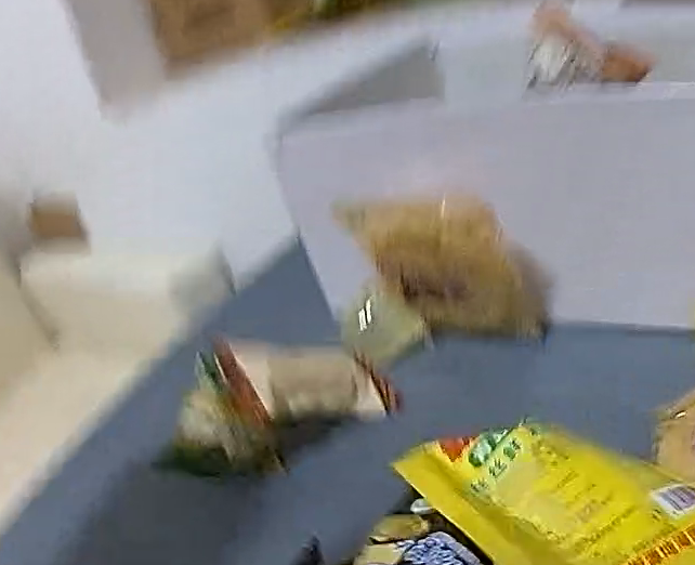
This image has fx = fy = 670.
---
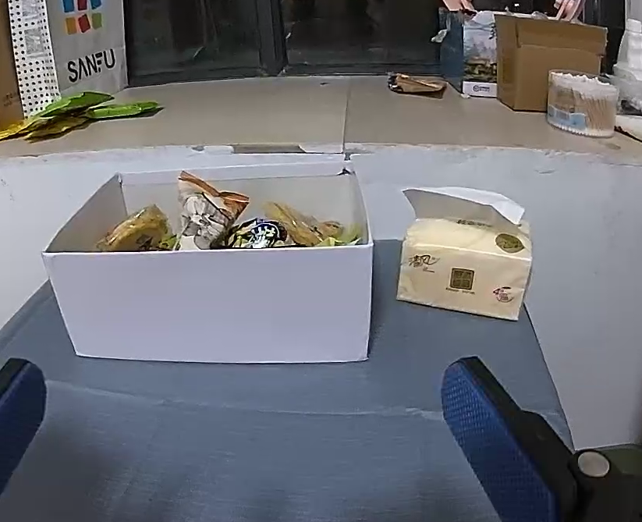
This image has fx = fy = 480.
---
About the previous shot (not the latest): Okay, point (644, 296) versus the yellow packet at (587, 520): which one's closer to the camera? the yellow packet at (587, 520)
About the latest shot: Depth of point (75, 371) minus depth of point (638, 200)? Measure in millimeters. -163 millimetres
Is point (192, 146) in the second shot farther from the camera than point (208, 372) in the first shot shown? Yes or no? yes
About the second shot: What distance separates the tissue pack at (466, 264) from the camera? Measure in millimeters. 461 millimetres
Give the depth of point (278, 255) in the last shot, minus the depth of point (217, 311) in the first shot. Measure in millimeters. -107 millimetres
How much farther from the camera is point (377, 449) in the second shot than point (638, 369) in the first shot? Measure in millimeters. 76 millimetres
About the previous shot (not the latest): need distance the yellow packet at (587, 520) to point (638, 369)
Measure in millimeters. 120 millimetres
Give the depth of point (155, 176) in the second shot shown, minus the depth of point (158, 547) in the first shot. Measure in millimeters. 258 millimetres
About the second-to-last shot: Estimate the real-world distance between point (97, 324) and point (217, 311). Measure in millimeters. 772 millimetres
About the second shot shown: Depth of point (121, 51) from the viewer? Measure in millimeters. 1025 millimetres
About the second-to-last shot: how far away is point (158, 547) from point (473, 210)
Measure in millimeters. 210 millimetres
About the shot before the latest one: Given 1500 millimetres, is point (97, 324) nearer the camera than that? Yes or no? yes
